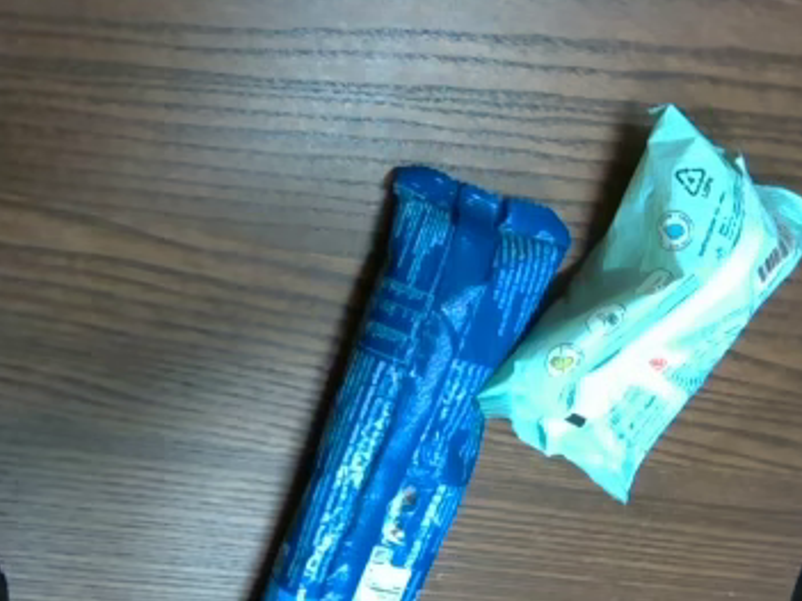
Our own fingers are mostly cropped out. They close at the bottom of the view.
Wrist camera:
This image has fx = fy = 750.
Measured at the fingertips, my distance to the long blue packet at <478, 241> is sixteen centimetres.
The lateral shift required before the jaws line up with the green packet at <599, 378> is seven centimetres right.
Along where the gripper points, the separation between its tips and the green packet at <599, 378> is fourteen centimetres.
